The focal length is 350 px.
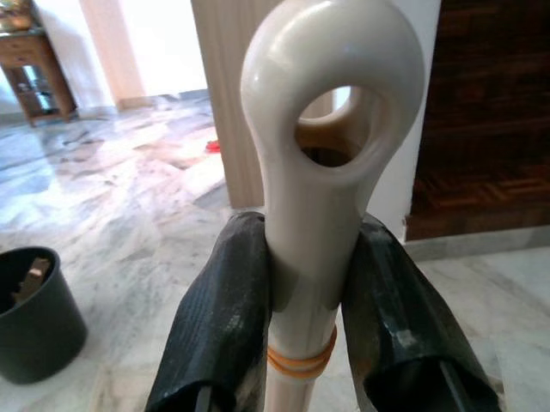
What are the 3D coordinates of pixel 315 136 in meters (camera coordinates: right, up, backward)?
(0.007, 0.014, -0.072)

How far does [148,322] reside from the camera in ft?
3.397

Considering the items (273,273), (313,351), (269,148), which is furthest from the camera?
(313,351)

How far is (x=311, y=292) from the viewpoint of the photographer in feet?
0.266

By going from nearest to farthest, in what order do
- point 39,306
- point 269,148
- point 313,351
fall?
1. point 269,148
2. point 313,351
3. point 39,306

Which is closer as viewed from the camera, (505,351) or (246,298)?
(246,298)

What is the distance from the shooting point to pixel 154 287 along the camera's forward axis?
1156 millimetres

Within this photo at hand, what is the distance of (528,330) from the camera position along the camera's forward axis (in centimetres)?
90.7

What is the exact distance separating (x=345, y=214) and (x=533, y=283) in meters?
1.225

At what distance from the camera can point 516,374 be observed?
0.830 m

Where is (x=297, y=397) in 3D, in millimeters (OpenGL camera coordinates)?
(6, -66, -121)

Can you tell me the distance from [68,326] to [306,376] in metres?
1.026

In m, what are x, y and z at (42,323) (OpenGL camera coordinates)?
(-0.580, -0.284, -0.848)

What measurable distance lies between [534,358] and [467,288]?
0.226 metres

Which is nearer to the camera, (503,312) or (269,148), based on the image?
(269,148)

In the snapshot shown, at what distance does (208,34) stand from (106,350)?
3.300ft

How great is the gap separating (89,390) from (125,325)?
0.189 m

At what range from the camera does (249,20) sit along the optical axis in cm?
111.4

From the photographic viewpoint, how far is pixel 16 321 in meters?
0.799

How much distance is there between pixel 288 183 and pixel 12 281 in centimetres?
119.0

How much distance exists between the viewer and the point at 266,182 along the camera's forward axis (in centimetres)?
6.7

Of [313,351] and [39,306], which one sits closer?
[313,351]

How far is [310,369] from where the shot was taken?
0.109 meters
